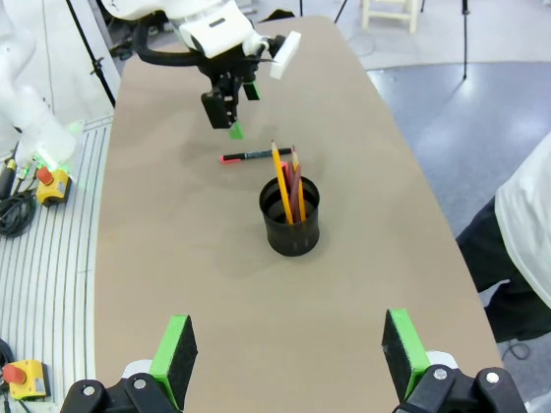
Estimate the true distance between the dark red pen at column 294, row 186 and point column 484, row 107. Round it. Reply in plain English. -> The straight-line distance between the dark red pen at column 294, row 186 and point column 484, row 107 is 84 inches.
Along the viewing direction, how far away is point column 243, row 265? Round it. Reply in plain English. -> Seen from the camera, point column 243, row 265 lies at a depth of 21 inches.
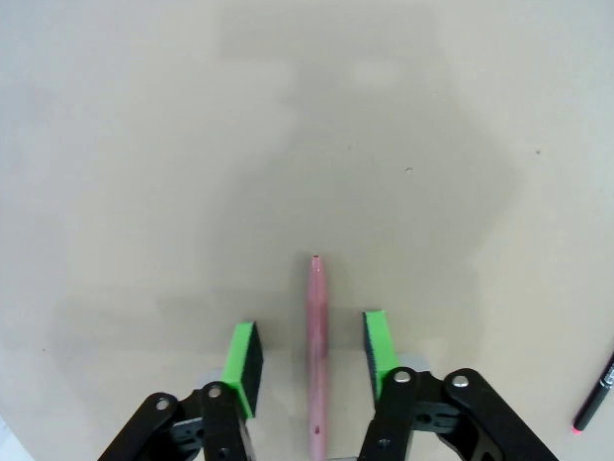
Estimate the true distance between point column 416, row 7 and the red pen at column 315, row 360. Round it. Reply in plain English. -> The straight-line distance between point column 416, row 7 and the red pen at column 315, row 360 is 6 inches.
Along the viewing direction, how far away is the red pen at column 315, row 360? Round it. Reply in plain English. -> Seen from the camera, the red pen at column 315, row 360 lies at a depth of 6 inches.
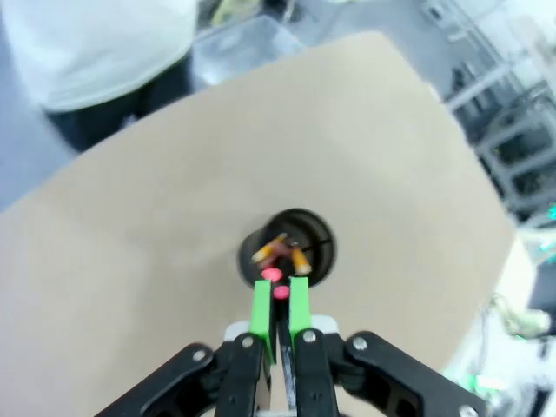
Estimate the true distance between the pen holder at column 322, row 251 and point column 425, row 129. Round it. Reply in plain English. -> The straight-line distance between the pen holder at column 322, row 251 and point column 425, row 129 is 16 inches.
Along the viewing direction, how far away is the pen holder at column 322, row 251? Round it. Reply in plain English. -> Seen from the camera, the pen holder at column 322, row 251 lies at a depth of 13 inches.
